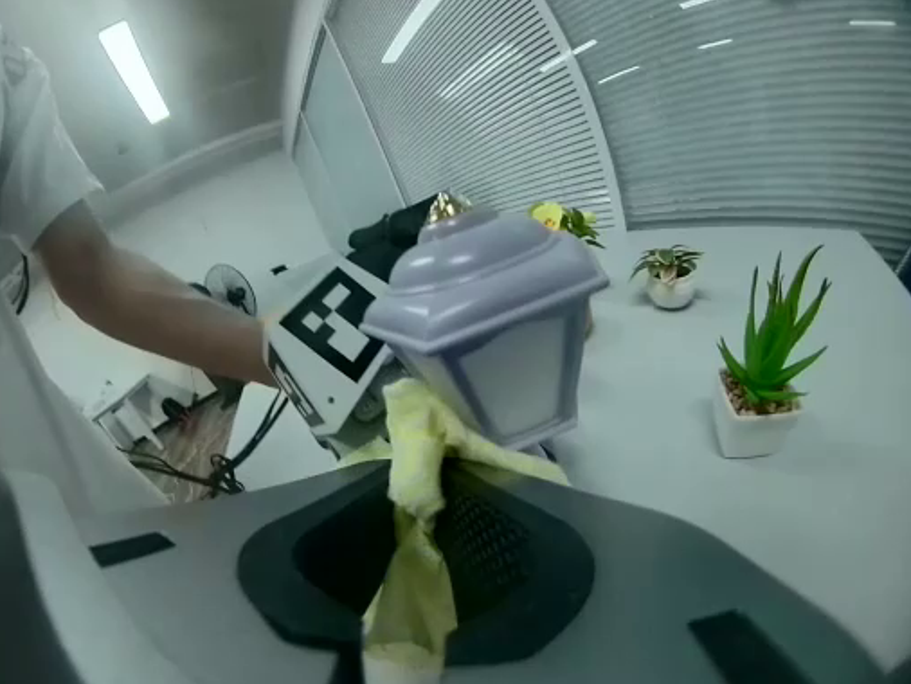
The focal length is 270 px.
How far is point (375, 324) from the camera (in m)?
0.082
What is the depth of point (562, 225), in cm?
34.1
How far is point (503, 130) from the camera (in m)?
0.774
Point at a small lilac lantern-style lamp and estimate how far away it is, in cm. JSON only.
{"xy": [481, 310], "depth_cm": 6.0}
